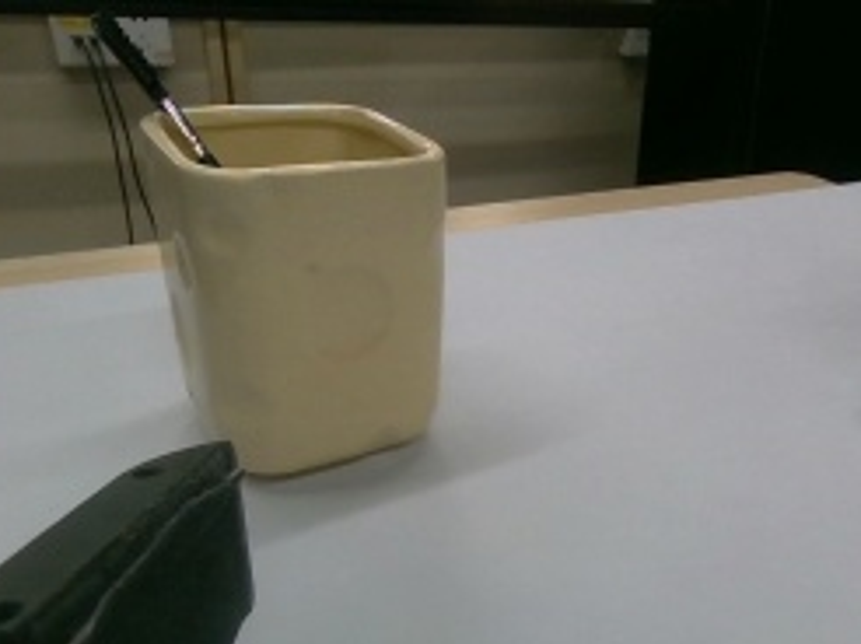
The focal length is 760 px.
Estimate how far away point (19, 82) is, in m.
1.17
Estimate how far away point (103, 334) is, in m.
0.34
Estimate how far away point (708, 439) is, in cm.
31.2
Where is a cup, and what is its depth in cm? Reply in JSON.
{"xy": [299, 232], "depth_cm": 21.9}
